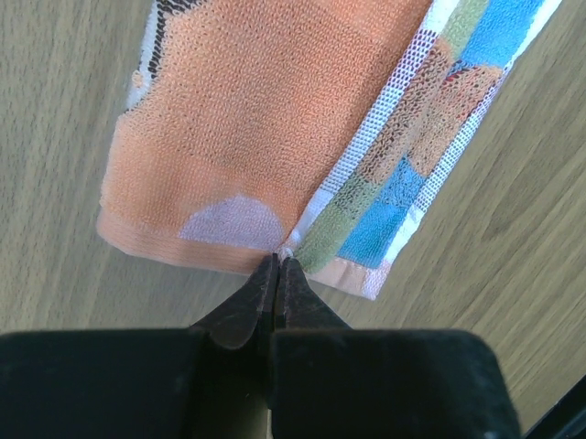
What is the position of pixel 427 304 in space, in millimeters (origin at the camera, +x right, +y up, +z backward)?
(64, -39, -174)

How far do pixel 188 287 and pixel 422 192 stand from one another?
110mm

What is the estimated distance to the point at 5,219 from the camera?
144mm

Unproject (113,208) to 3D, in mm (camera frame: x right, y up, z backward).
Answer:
(-71, 6, -138)

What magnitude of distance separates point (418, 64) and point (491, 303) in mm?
122

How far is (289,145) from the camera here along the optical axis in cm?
13.6

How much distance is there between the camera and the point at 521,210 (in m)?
0.158

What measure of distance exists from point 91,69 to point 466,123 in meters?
0.140

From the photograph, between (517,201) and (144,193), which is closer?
(144,193)

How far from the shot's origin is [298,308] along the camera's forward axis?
9.0 centimetres

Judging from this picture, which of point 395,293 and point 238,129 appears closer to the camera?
point 238,129

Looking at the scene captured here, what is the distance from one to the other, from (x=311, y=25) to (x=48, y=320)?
169 millimetres

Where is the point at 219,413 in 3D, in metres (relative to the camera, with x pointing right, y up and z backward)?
(-0.011, -0.027, -0.051)

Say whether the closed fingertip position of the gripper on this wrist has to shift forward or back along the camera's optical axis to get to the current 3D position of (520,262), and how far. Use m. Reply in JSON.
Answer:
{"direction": "forward", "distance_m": 0.019}

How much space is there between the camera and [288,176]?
0.459 feet

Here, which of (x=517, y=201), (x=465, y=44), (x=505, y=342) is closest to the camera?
(x=465, y=44)

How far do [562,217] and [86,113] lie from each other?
0.204 meters

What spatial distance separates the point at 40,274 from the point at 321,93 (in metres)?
0.141

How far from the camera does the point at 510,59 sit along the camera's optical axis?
13.0 centimetres

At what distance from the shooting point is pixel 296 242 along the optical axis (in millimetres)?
149

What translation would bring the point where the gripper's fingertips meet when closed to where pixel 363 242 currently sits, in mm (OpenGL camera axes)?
(35, 8, -3)

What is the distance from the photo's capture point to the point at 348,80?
0.128 m

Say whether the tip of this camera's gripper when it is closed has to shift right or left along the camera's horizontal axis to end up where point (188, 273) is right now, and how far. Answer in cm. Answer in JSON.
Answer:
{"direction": "left", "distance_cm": 4.2}

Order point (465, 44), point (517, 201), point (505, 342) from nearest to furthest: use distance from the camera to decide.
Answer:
point (465, 44)
point (517, 201)
point (505, 342)

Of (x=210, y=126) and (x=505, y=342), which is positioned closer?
(x=210, y=126)

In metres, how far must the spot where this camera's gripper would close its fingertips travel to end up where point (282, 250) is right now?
0.006

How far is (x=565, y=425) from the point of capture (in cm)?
22.0
